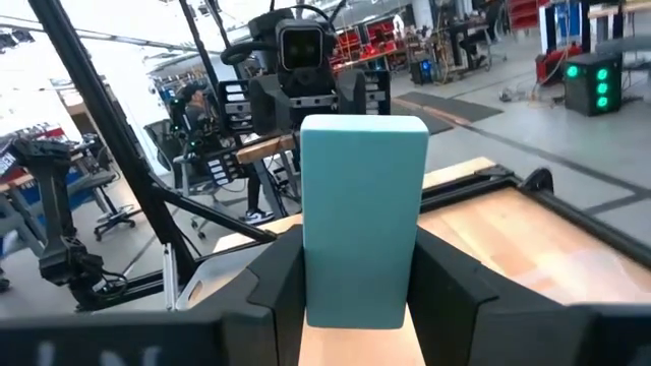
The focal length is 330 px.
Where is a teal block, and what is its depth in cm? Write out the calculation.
Pixel: (363, 218)
Edges: (303, 219), (415, 223)
Apparent size = √((415 - 303)² + (223 - 219)²) = 112 px
True size ≈ 3.0 cm
Depth = focal length × true size / apparent size = 330 × 3.0 / 112 = 8.8 cm
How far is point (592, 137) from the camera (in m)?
2.594
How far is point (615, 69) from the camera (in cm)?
279.6
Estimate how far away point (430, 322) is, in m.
0.077
